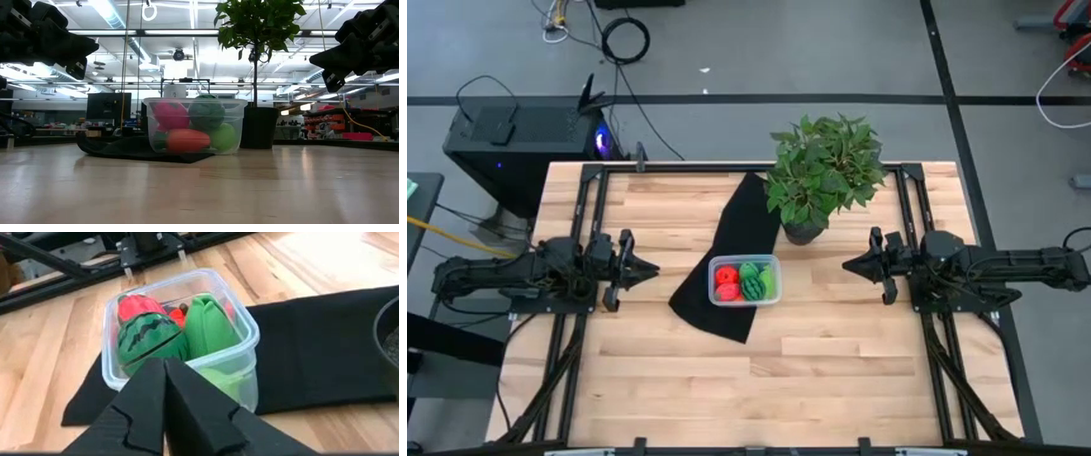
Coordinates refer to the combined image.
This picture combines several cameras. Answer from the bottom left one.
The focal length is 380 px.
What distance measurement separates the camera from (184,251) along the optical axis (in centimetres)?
72.4

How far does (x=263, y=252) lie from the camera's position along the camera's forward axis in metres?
0.639

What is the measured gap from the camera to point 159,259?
71.0cm

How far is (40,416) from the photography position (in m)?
0.404

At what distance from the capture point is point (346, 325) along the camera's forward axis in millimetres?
406

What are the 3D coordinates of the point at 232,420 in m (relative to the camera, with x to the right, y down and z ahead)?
(0.006, 0.014, 0.072)

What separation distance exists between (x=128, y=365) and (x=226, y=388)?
0.262ft

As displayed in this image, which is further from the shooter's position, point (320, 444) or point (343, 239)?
point (343, 239)

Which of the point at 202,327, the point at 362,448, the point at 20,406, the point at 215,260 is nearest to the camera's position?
the point at 362,448

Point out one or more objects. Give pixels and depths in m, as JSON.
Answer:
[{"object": "dark green striped ball", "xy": [149, 337], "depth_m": 0.303}]

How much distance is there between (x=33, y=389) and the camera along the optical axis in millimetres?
453

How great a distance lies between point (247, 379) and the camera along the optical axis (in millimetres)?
293

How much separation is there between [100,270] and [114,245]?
39.9 centimetres

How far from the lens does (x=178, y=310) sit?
403 mm

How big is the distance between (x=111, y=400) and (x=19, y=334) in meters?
0.306

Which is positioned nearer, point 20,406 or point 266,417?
point 266,417

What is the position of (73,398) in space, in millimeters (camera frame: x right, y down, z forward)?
(-141, 62, 413)

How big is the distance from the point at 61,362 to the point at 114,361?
0.221 m
